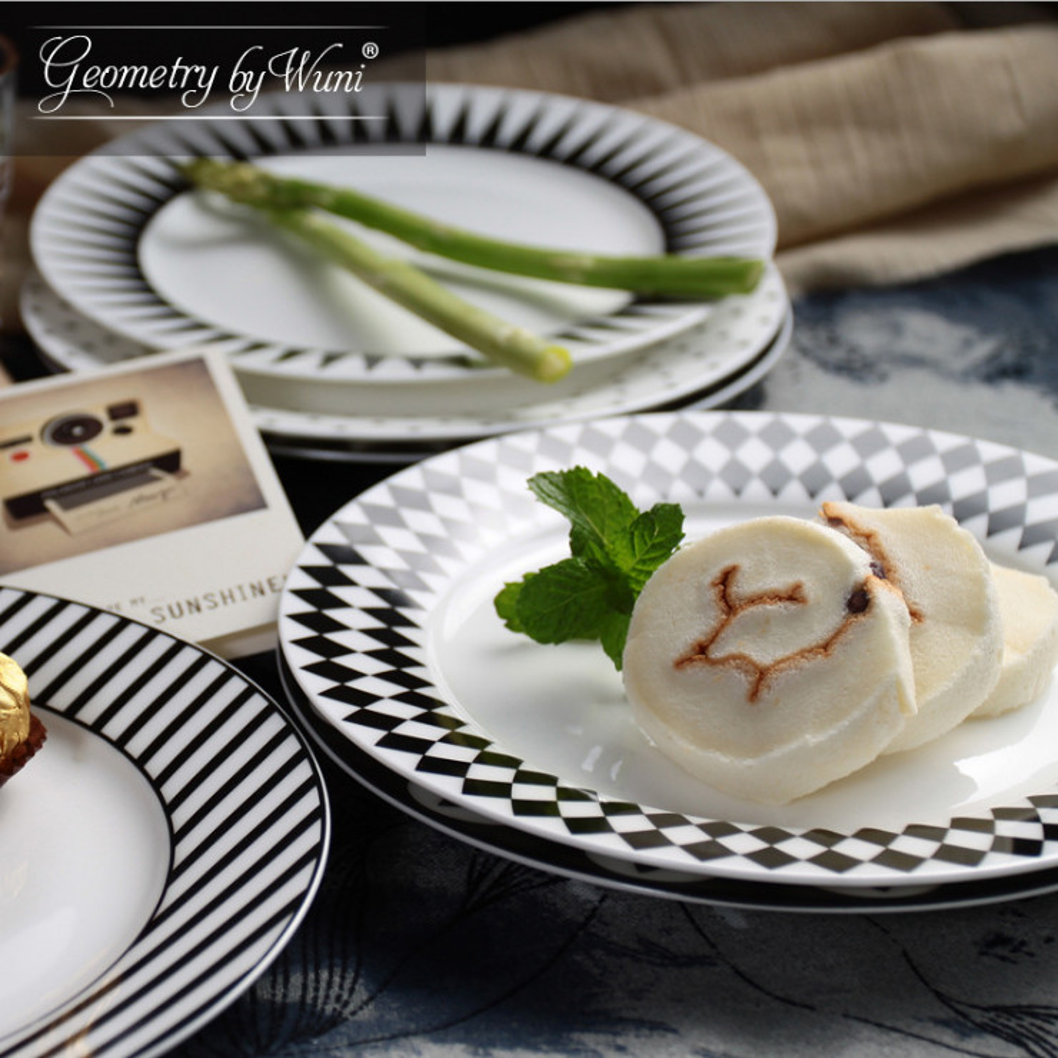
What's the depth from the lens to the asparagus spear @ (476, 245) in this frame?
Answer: 595 millimetres
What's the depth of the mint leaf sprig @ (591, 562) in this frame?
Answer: 453 millimetres
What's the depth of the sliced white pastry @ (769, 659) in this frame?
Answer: 418 millimetres
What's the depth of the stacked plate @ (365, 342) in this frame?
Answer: 568 millimetres
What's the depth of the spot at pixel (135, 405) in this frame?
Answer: 523 millimetres
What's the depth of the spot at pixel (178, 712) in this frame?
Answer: 425 millimetres
